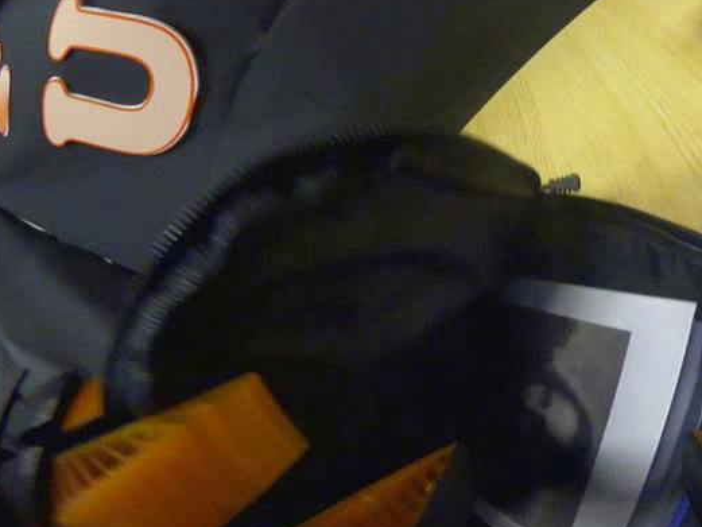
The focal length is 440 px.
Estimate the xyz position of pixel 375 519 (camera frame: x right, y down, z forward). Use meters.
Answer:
(-0.002, 0.067, 0.087)

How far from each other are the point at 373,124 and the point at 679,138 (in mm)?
397

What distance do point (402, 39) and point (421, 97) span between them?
9.8cm

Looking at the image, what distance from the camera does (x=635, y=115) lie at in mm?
254

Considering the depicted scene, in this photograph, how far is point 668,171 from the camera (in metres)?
0.213

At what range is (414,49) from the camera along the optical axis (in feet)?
1.439

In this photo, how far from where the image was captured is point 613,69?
291 millimetres

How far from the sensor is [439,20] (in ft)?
1.313

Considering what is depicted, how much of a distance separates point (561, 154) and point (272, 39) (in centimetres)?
35.1

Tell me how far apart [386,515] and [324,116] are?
1.710ft

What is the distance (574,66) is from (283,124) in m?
0.362

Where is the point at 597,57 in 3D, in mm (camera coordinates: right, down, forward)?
(209, -229, 318)

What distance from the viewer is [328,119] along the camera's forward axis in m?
0.536

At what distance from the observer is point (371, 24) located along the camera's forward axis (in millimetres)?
411

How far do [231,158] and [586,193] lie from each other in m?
0.484

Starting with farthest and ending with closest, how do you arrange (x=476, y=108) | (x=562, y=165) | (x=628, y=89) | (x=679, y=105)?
(x=476, y=108) > (x=562, y=165) > (x=628, y=89) > (x=679, y=105)

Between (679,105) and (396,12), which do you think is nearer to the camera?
(679,105)

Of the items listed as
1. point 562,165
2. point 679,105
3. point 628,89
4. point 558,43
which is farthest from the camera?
point 558,43

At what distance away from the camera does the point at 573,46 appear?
36.2cm

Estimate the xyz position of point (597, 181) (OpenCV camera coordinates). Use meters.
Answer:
(0.178, -0.072, 0.276)

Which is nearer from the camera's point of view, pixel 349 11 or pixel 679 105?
pixel 679 105

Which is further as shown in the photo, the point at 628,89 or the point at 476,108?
the point at 476,108

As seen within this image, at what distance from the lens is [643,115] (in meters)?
0.246
